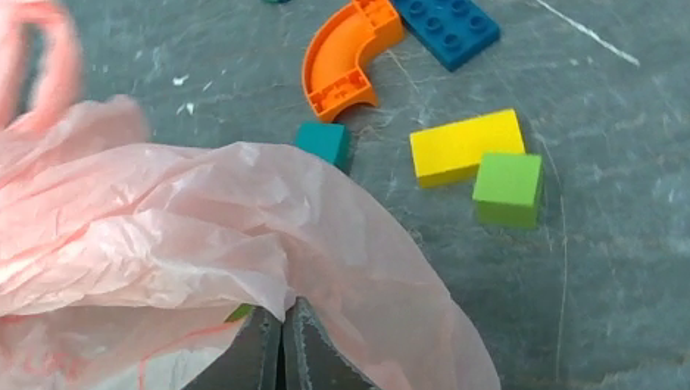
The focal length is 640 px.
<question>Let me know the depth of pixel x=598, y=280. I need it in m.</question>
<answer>It's about 0.273 m away.</answer>
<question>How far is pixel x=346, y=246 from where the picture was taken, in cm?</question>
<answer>Roughly 17.0 cm.</answer>
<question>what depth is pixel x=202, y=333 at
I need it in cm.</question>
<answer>Maybe 16.6 cm.</answer>
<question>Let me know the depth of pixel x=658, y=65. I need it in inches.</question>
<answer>I'd say 12.3 in.</answer>
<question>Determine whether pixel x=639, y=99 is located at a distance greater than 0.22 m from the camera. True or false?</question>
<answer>True</answer>
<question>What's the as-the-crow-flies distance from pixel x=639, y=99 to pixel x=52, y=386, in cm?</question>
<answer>It's about 27.4 cm.</answer>
